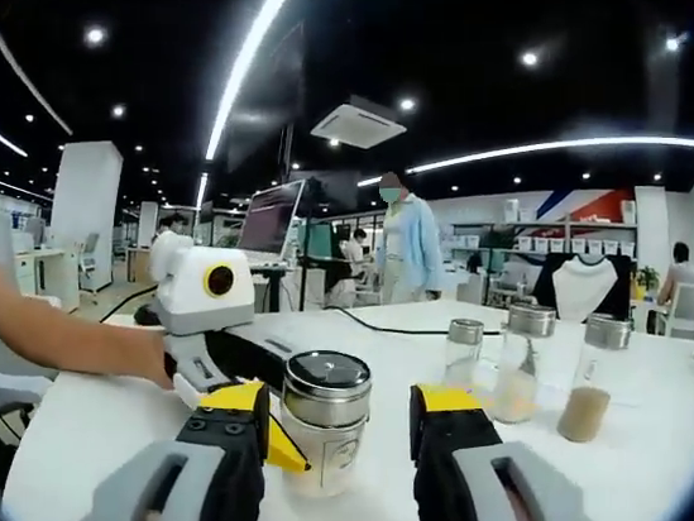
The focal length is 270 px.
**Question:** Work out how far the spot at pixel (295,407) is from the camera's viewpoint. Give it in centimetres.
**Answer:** 11 centimetres.

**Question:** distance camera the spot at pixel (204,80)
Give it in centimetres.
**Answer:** 224 centimetres from the camera.

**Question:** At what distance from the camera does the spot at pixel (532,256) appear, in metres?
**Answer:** About 4.02 metres from the camera.

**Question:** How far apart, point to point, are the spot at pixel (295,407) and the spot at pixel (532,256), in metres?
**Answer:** I get 5.20 metres.

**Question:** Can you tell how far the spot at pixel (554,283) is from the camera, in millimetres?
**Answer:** It's roughly 840 millimetres from the lens.

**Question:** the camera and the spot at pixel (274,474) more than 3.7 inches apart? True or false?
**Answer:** True.

